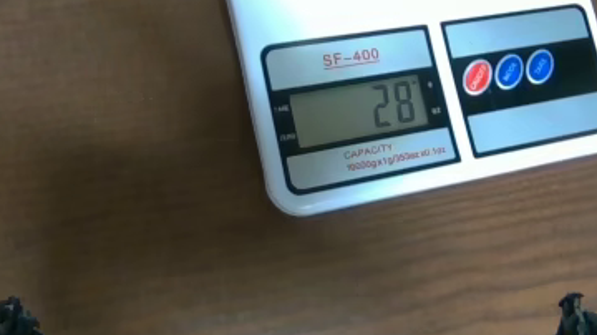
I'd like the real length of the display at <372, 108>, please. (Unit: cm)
Best guess, 5.1 centimetres.
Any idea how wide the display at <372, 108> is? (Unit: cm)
My estimate is 2.0 centimetres.
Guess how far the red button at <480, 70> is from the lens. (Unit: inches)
Somewhere near 8.4 inches.
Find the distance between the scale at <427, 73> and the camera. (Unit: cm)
20.8 centimetres, roughly.
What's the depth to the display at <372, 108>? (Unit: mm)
The display at <372, 108> sits about 202 millimetres away.
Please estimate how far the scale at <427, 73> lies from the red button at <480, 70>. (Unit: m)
They're about 0.023 metres apart.
